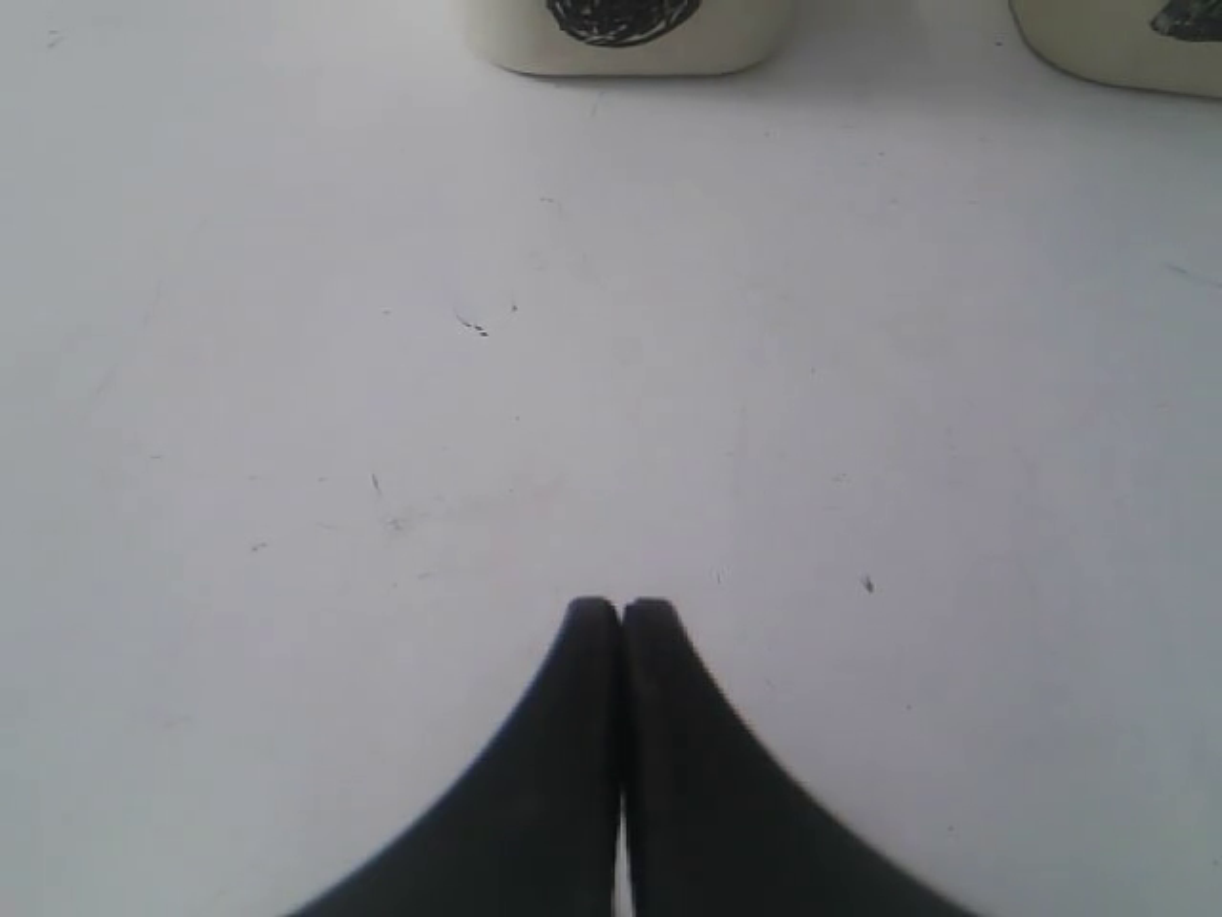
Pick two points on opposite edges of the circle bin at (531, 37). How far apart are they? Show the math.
Actual size ≈ 14.2 cm
Edge pixels: (468, 38), (781, 38)
Size in the image = 781 - 468 = 313 px
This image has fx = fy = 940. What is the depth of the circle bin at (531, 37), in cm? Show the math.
Depth = focal length × actual size / size in the image = 940 × 14.2 / 313 = 42.6 cm
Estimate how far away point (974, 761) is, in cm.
22.2
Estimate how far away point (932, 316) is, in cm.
33.4
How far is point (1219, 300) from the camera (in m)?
0.353
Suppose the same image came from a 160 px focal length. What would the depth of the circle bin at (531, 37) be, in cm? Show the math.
Depth = focal length × actual size / size in the image = 160 × 14.2 / 313 = 7.3 cm
